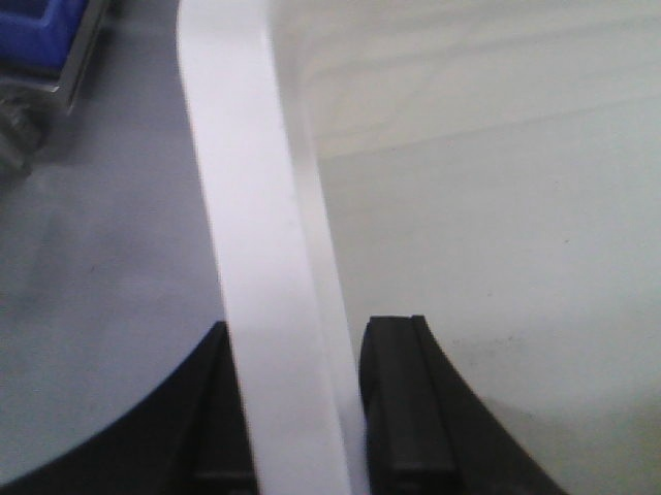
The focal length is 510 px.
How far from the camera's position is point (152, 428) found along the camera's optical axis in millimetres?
73

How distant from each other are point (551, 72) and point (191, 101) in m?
0.206

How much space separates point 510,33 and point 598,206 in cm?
16.5

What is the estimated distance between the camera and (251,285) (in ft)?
0.288

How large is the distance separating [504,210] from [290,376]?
0.258 m

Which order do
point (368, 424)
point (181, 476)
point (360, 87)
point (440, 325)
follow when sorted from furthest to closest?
point (440, 325) → point (360, 87) → point (368, 424) → point (181, 476)

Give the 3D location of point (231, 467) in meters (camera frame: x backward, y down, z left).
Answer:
(-0.073, 0.035, 0.012)

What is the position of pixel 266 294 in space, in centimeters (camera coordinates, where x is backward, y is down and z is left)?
(-8.7, 1.2, 0.9)

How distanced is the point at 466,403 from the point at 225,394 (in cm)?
3.9

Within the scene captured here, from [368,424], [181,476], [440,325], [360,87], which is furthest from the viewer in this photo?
[440,325]

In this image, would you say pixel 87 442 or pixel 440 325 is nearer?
pixel 87 442

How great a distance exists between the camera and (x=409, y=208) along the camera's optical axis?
0.304m

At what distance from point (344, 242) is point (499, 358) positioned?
110mm

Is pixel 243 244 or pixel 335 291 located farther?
pixel 335 291

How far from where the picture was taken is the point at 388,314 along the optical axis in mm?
289

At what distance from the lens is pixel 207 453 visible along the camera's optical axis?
0.245ft

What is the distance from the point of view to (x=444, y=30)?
7.28 inches

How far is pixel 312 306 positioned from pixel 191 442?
0.028 meters

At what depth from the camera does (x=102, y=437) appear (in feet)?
0.235

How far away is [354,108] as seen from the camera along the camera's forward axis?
23.7cm

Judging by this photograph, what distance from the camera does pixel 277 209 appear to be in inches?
3.55

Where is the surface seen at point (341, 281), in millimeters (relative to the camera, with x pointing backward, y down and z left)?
(-294, 33, -13)

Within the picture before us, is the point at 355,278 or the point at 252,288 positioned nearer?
the point at 252,288
